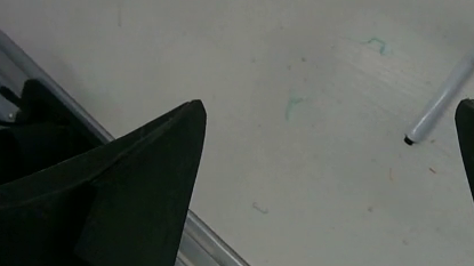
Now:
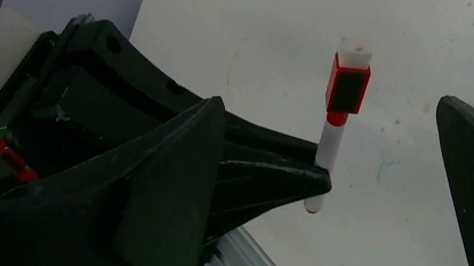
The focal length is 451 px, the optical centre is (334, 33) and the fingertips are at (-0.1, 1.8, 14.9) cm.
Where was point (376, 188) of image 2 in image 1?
[285, 127]
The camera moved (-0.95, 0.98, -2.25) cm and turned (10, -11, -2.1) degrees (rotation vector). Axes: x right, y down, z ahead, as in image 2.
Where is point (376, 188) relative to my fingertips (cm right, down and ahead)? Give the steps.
Same point in image 1: (285, 127)
Lens distortion: small, but the parallax is too slight for a reliable depth
Depth by eye ≈ 37.1 cm
Right of the camera ≈ 3.5 cm
Down from the camera ≈ 12.9 cm
Offset = (right, down, depth) − fingertips = (3.5, 12.9, 37.1) − (-0.1, 1.8, 14.9) = (3.6, 11.1, 22.2) cm
Would closing now pinch that exact spot? no
